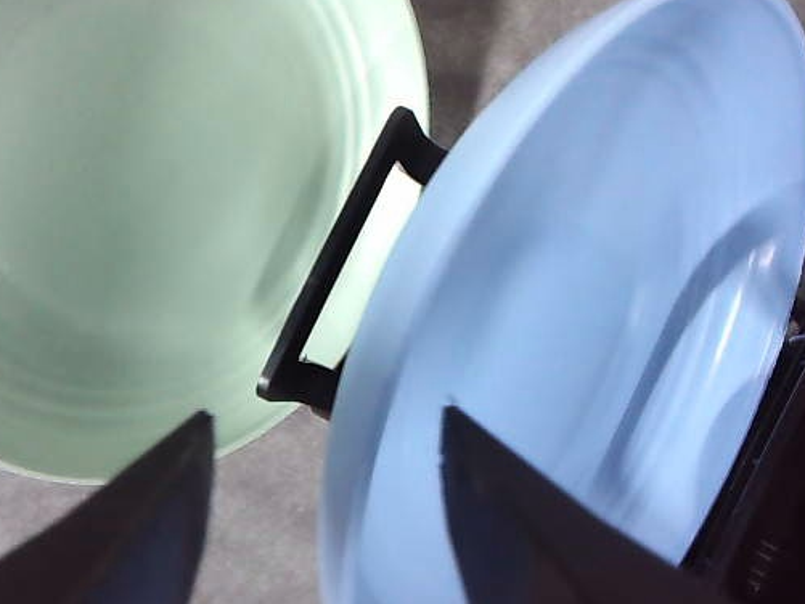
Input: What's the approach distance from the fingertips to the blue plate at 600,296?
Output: ~0.084 meters
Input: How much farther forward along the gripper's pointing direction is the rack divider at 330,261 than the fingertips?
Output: ~0.111 meters
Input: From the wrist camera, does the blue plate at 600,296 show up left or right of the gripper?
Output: right
